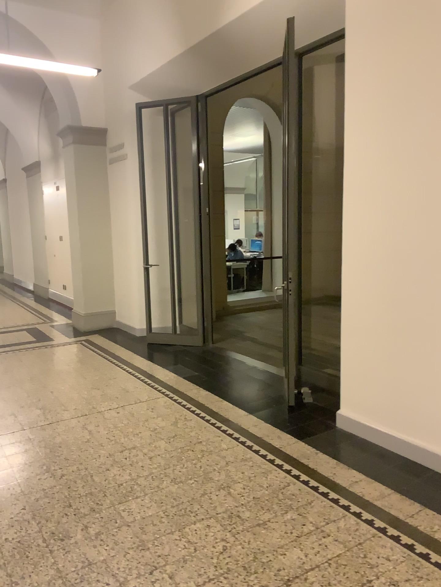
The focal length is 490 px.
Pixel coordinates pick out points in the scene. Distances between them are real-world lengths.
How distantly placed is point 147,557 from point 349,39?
11.1ft

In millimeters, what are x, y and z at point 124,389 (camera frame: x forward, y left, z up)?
(4574, 895, -964)

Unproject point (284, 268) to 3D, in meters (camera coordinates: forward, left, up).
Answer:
(4.90, -0.65, 0.19)

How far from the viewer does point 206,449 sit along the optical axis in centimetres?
336

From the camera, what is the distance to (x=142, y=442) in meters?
3.48

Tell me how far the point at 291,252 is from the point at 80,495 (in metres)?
2.90

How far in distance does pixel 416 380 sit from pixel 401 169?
1350mm

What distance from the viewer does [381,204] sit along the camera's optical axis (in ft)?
10.7

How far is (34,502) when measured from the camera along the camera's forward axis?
9.06 ft

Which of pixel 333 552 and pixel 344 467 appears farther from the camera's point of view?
pixel 344 467

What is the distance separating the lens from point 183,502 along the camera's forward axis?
2723 millimetres

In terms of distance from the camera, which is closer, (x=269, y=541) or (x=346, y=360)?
(x=269, y=541)

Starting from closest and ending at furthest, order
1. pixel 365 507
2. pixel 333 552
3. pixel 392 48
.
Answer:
1. pixel 333 552
2. pixel 365 507
3. pixel 392 48

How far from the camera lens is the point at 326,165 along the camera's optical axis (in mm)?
4844

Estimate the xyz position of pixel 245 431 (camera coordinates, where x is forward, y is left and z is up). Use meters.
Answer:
(3.64, -0.20, -1.08)

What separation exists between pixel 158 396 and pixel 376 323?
6.79 feet

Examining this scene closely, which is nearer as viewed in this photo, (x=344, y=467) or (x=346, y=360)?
(x=344, y=467)

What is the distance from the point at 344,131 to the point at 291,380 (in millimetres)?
2410

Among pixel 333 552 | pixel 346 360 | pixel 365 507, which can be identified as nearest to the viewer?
pixel 333 552

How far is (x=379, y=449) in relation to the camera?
3311mm

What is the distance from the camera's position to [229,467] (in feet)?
10.2

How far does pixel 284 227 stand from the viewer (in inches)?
189

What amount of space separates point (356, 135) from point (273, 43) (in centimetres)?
179
